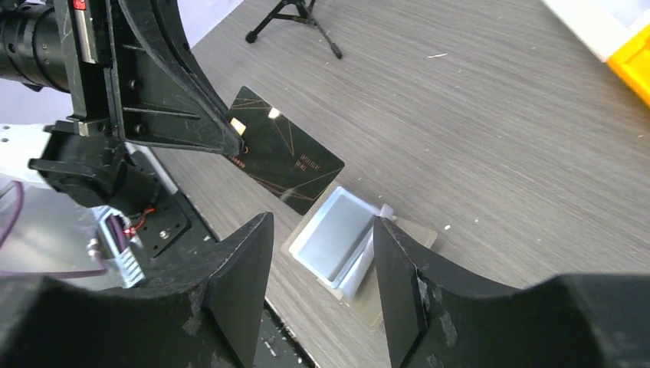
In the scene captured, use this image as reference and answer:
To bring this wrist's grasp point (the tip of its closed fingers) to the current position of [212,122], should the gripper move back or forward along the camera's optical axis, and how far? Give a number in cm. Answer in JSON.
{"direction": "forward", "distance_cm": 7.2}

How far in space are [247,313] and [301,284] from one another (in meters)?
0.270

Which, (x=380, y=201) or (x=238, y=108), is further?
(x=380, y=201)

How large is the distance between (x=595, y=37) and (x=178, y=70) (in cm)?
40.7

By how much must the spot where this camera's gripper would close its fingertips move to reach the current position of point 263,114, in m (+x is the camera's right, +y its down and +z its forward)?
(-0.039, -0.063, 0.068)

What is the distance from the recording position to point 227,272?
84 millimetres

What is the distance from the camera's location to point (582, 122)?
13.50 inches

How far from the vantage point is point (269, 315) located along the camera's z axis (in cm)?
36.5

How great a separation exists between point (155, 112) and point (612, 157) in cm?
40.6

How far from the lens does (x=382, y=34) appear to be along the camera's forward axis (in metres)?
0.492

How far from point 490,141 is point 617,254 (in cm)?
15.3

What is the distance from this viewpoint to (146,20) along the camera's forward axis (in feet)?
0.655

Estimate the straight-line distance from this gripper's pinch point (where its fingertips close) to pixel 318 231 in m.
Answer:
0.229

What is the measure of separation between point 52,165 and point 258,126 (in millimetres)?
286

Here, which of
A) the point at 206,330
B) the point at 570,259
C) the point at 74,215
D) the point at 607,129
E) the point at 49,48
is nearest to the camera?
the point at 206,330

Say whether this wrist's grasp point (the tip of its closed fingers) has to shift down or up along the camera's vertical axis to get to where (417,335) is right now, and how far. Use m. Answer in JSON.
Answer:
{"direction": "down", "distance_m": 0.017}

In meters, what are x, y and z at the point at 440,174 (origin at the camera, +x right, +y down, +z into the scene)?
(0.126, -0.012, 0.369)

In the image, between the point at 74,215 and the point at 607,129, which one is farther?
the point at 74,215

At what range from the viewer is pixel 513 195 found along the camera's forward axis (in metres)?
0.334

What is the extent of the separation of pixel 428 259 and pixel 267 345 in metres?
0.309

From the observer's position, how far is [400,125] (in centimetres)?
41.3

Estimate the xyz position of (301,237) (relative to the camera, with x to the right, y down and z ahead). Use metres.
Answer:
(-0.029, 0.060, 0.381)

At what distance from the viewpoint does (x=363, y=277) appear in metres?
0.320

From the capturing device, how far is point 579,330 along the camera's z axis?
0.032 meters

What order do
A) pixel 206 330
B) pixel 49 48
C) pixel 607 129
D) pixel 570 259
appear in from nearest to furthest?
1. pixel 206 330
2. pixel 49 48
3. pixel 570 259
4. pixel 607 129

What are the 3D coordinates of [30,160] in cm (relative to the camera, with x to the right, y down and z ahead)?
(-32.0, -2.7, 35.3)

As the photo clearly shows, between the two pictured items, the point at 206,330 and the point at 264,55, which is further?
the point at 264,55
